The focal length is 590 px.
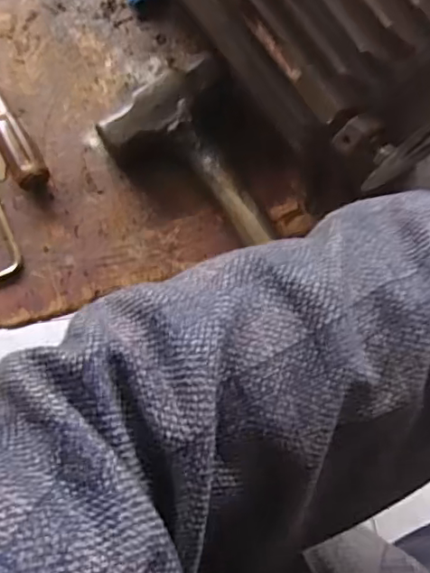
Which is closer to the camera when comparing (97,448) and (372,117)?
(97,448)

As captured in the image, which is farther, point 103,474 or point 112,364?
point 112,364

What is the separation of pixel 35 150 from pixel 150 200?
9.2 cm

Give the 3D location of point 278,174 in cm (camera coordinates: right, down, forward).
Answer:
(4.9, -8.6, 44.9)

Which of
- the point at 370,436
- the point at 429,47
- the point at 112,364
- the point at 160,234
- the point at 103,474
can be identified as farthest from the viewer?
the point at 160,234

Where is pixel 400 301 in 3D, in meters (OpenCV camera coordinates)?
(0.067, 0.005, 0.213)

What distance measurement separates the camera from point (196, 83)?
1.371ft

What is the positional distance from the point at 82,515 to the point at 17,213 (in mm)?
318

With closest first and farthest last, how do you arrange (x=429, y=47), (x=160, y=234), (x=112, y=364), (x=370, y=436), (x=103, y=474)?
(x=103, y=474) < (x=112, y=364) < (x=370, y=436) < (x=429, y=47) < (x=160, y=234)

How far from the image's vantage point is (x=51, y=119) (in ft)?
1.503

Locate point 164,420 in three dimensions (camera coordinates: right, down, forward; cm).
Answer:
(-1.6, 4.2, 18.8)

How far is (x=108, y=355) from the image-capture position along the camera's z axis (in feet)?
0.630

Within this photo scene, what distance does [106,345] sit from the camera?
7.59 inches

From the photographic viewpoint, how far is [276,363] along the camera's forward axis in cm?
20.3

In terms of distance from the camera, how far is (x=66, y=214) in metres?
0.442

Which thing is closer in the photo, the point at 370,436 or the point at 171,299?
the point at 171,299

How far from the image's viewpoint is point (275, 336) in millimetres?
207

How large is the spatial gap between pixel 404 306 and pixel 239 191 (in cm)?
22.8

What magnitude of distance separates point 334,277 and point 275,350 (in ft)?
0.113

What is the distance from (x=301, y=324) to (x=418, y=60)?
16.3cm

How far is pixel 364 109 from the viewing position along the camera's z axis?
30.4 centimetres

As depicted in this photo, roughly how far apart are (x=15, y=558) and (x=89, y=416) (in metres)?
0.046

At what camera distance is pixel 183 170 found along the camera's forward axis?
1.426 ft
